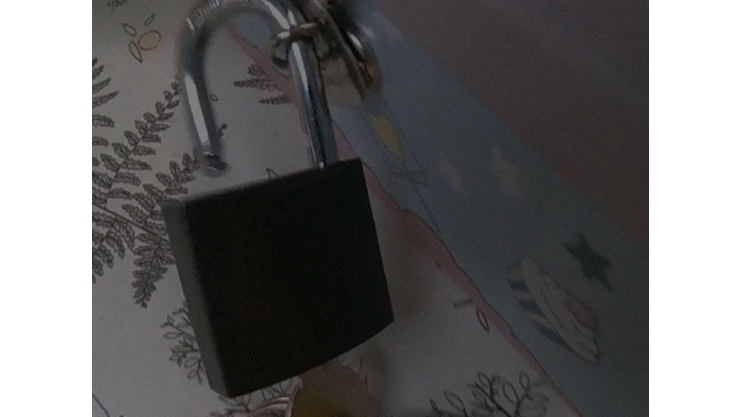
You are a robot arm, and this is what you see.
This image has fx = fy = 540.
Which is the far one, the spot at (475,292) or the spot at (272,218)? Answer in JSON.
{"estimate": "spot at (475,292)"}

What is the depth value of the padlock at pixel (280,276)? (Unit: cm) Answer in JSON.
{"estimate_cm": 7}

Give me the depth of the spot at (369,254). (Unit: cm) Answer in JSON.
{"estimate_cm": 8}

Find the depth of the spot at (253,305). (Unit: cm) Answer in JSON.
{"estimate_cm": 7}

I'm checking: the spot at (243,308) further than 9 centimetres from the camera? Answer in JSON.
{"estimate": false}

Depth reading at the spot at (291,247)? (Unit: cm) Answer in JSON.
{"estimate_cm": 7}

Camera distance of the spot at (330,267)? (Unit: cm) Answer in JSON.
{"estimate_cm": 8}

